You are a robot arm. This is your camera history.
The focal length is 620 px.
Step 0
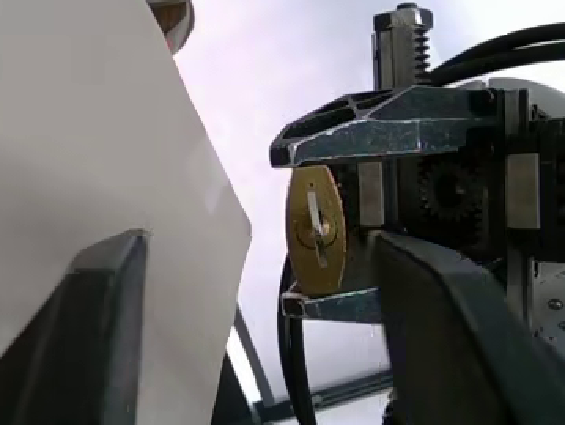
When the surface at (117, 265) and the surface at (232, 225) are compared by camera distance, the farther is the surface at (232, 225).
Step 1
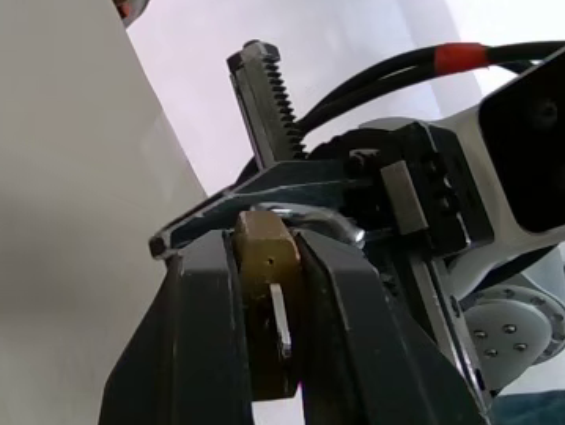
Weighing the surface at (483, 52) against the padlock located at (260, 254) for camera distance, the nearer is the padlock located at (260, 254).
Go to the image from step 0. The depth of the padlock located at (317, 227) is 12 cm.
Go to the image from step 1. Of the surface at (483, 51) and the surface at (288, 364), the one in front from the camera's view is the surface at (288, 364).
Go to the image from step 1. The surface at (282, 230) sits 10 cm from the camera.
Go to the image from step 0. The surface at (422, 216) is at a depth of 16 cm.
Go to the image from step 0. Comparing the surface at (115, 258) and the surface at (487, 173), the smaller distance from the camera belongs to the surface at (115, 258).
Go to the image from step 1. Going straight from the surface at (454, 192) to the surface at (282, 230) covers 8 cm.
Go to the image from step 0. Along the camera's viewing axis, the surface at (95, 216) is 33 cm out.
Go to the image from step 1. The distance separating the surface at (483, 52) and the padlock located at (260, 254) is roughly 12 cm.
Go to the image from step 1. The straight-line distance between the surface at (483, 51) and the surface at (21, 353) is 21 cm.
